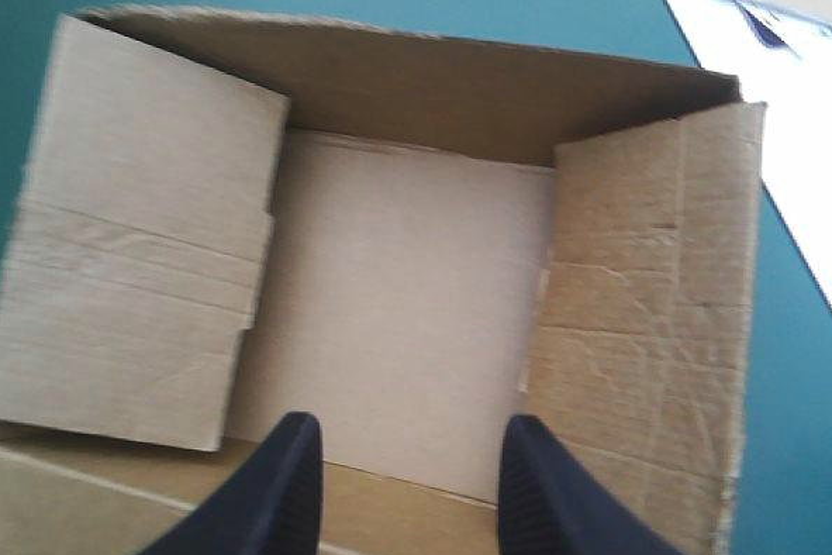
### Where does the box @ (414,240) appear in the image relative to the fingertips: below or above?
above

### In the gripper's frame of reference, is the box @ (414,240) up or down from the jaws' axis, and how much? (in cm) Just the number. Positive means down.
4

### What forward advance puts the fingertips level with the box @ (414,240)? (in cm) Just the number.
25

